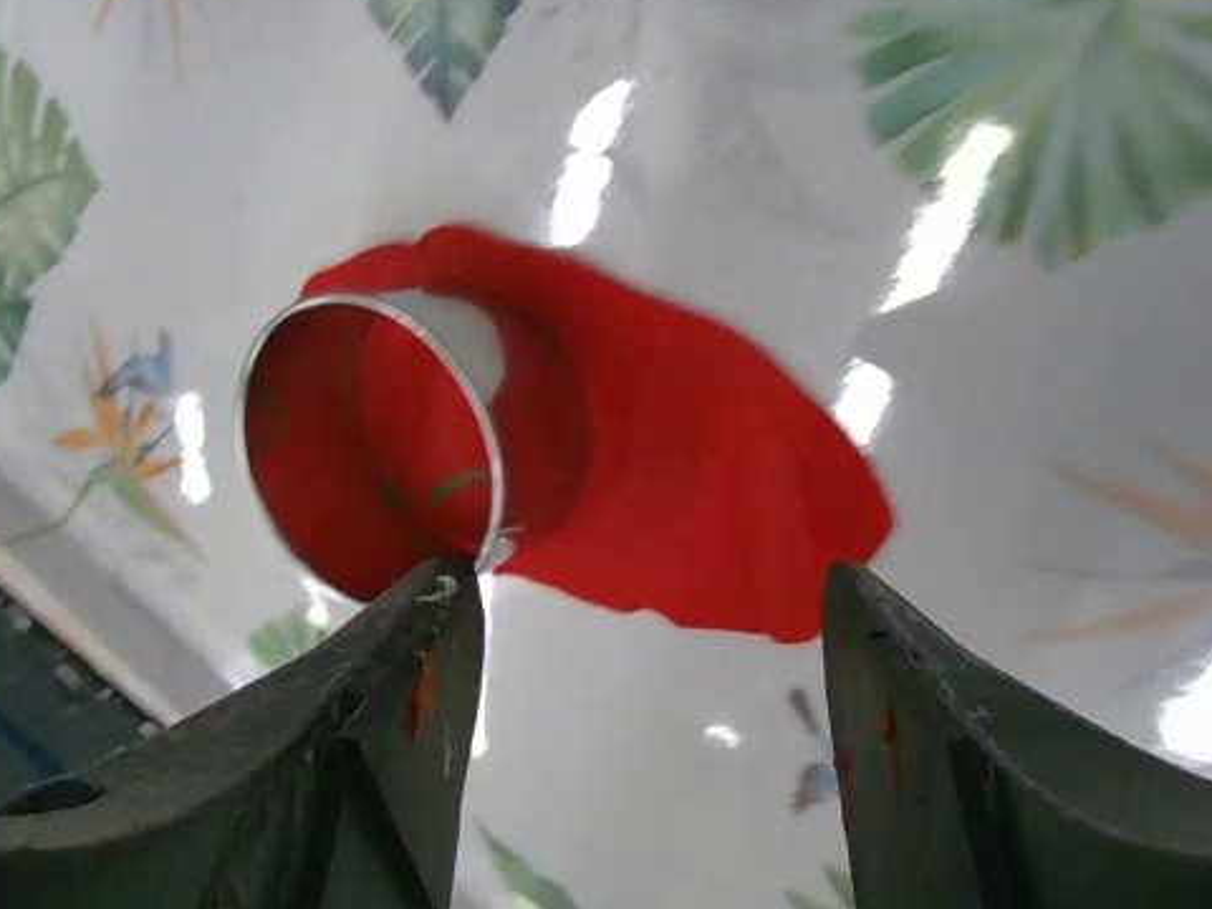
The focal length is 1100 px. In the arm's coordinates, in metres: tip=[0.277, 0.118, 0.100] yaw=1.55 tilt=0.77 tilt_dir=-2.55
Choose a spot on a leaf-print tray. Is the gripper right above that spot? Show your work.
Leaf-print tray: at (1205, 200)
Spot straight below the gripper: (848, 446)
Error right in the picture ~ 0.060 m
Error up in the picture ~ 0.050 m
Picture right, in the arm's axes = (cos(yaw), sin(yaw)) = (cos(1.55), sin(1.55)) = (0.021, 1.000)
Picture up, in the arm's axes = (-sin(yaw), cos(yaw)) = (-1.000, 0.021)
Move = error right * picture right + error up * picture up = 0.060 * (0.021, 1.000) + 0.050 * (-1.000, 0.021) = (-0.049, 0.061) m
New position = tip + move = (0.277, 0.118) + (-0.049, 0.061) = (0.228, 0.179) m
Distance to move = sqrt((-0.049)**2 + 0.061**2) = 0.078 m
Lined up (within 0.02 m)? 0.078 >= 0.02, so no
